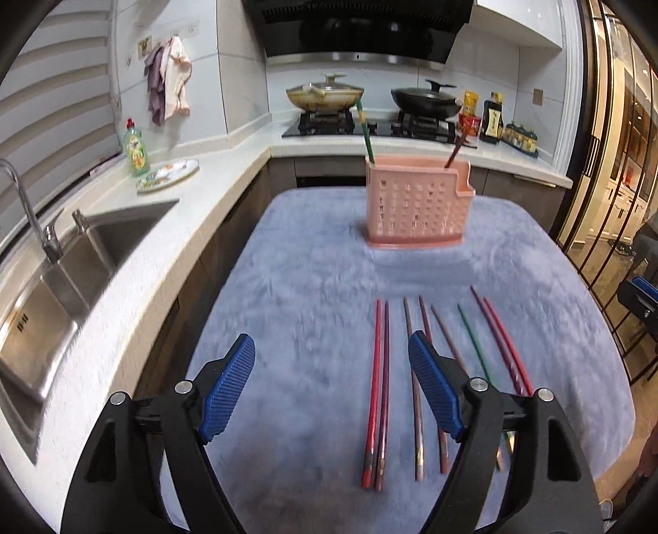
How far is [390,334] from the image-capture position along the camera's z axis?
300 millimetres

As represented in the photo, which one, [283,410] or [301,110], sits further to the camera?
[301,110]

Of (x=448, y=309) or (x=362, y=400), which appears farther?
(x=448, y=309)

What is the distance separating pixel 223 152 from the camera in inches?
29.25

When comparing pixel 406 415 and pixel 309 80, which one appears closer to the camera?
pixel 406 415

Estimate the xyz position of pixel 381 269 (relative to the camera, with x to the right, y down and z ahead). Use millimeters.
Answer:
(80, 4, 388)

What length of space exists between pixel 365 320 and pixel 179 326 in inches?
11.16

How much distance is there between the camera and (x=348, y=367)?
0.27m

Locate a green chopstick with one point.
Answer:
[366,132]

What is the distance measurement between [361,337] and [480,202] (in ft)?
1.67

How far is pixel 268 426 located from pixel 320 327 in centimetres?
14.0

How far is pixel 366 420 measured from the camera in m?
0.22

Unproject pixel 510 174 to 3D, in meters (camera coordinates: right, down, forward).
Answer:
(0.710, -0.363, 0.759)

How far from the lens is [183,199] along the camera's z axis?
0.47 m

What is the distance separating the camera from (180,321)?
342 millimetres

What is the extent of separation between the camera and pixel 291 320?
0.32 m

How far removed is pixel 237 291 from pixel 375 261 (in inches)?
8.67

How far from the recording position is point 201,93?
0.61 meters
